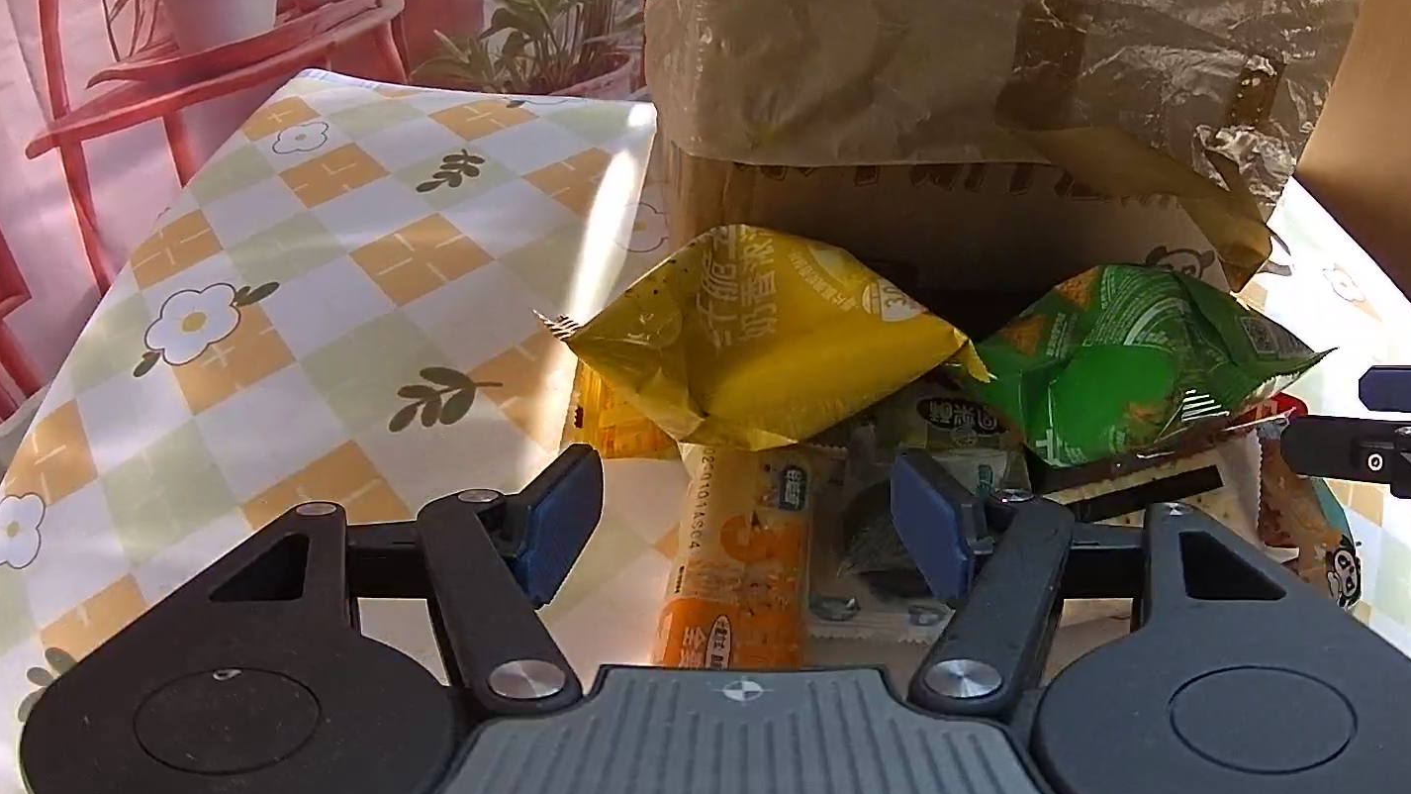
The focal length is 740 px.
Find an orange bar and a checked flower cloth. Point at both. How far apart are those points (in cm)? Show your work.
Orange bar: at (747, 567), depth ≈ 20.6 cm
Checked flower cloth: at (294, 269), depth ≈ 31.8 cm
Gap in the image plane ≈ 24.1 cm
Depth gap = 31.8 - 20.6 = 11.2 cm
Total distance = sqrt(gap in the image plane^2 + depth gap^2) = sqrt(24.1^2 + 11.2^2) = 26.6 cm
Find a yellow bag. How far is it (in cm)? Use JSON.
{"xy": [758, 349], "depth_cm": 20.4}
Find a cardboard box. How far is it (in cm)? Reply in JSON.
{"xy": [956, 12], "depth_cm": 22.1}
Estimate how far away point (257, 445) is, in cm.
24.0
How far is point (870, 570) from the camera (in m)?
0.213
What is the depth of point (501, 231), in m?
0.359
